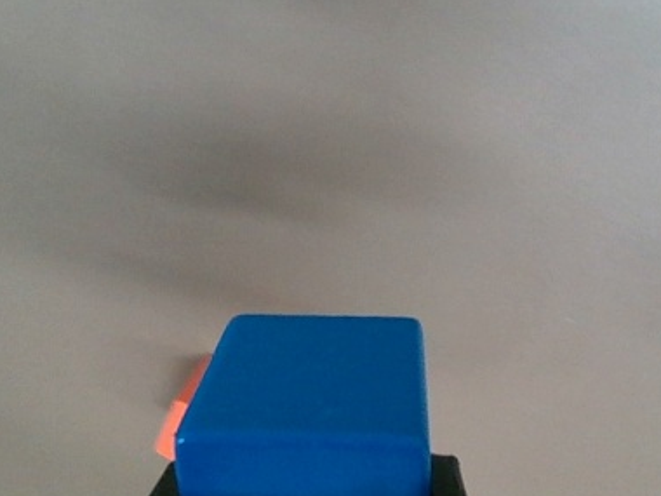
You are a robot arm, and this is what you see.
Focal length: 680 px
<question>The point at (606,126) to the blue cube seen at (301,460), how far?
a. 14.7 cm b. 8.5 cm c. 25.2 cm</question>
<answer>c.</answer>
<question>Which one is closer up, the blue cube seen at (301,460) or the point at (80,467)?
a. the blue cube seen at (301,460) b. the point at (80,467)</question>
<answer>a.</answer>
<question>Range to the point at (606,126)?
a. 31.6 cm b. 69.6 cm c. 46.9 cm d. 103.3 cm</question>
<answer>a.</answer>
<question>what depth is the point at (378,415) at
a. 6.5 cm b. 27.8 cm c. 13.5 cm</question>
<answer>c.</answer>
